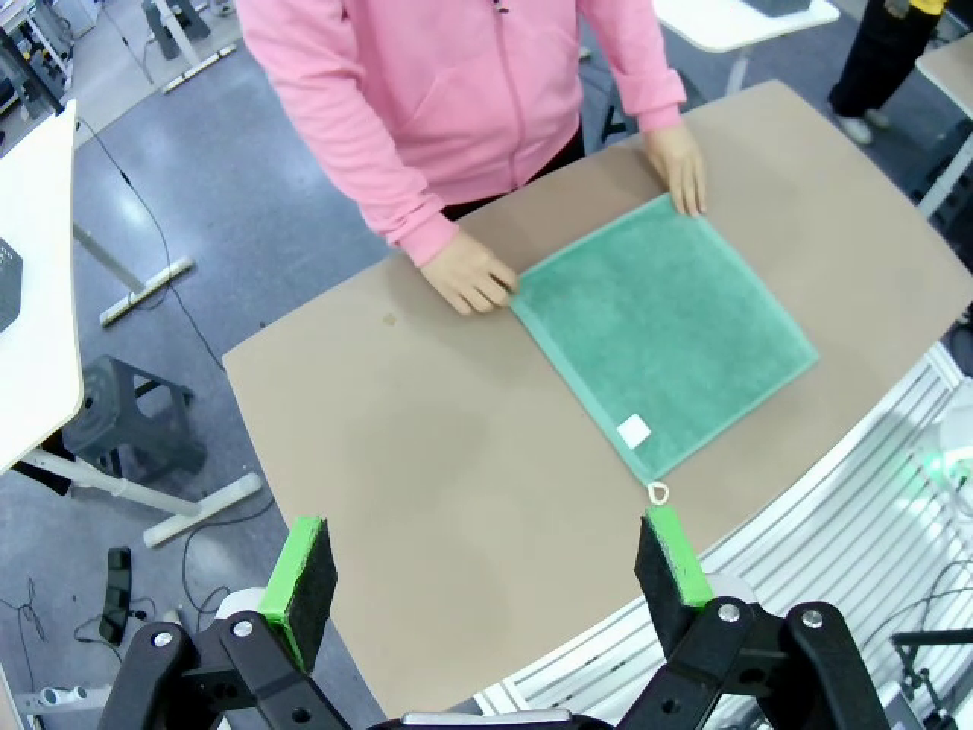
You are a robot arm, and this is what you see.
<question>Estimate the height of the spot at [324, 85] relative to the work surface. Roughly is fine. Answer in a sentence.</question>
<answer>Measured up from the work surface, the spot at [324, 85] is at 307 millimetres.</answer>
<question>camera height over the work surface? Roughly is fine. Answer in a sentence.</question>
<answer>The camera is 681 millimetres above the work surface.</answer>
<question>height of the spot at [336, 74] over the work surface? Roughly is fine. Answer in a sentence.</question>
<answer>Measured up from the work surface, the spot at [336, 74] is at 310 millimetres.</answer>
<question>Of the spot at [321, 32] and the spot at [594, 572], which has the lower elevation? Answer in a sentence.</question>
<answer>Of the spot at [321, 32] and the spot at [594, 572], the spot at [594, 572] is lower.</answer>
